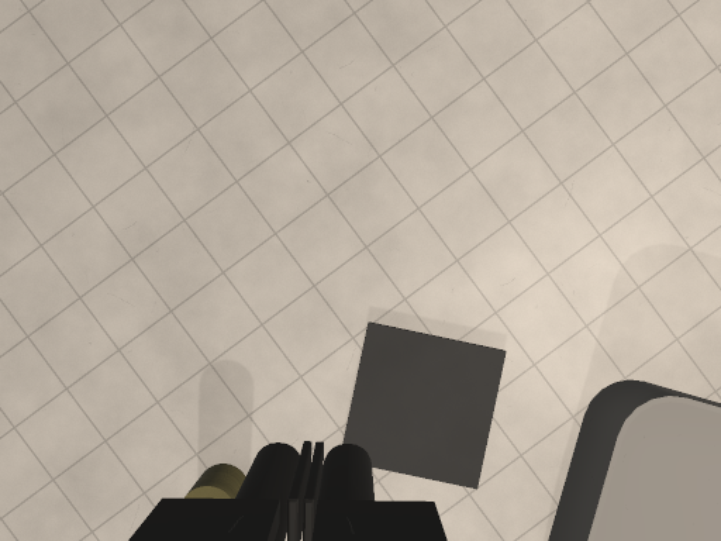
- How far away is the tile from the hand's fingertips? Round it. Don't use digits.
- Twenty-one centimetres.
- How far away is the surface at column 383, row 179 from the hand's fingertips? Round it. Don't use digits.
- Twenty-three centimetres.
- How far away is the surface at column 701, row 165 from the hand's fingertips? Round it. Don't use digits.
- Thirty-four centimetres.
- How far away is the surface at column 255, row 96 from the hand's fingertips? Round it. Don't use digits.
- Twenty-seven centimetres.
